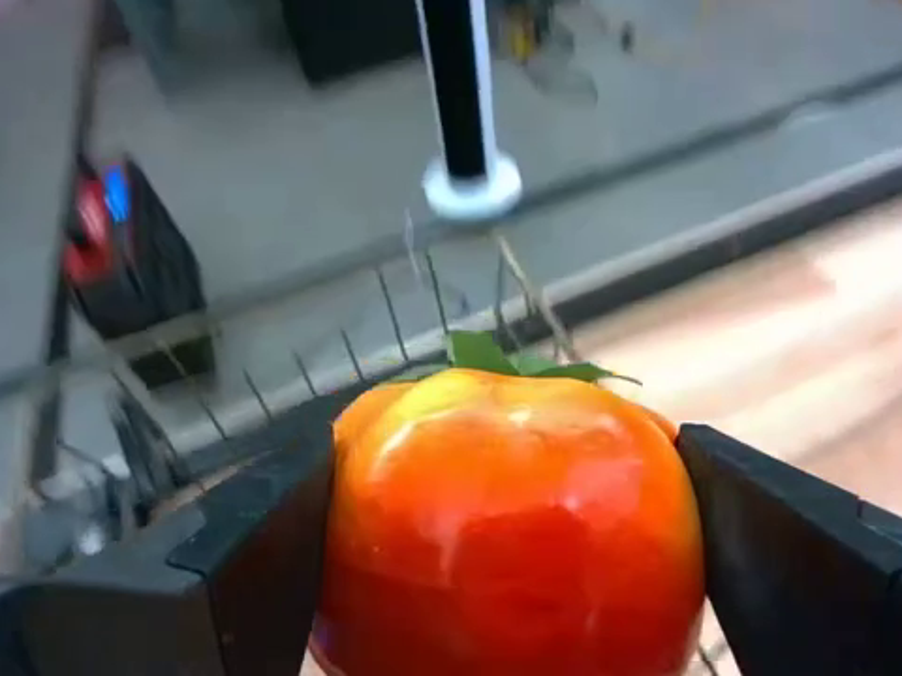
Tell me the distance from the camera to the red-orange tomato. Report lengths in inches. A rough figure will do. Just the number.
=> 3
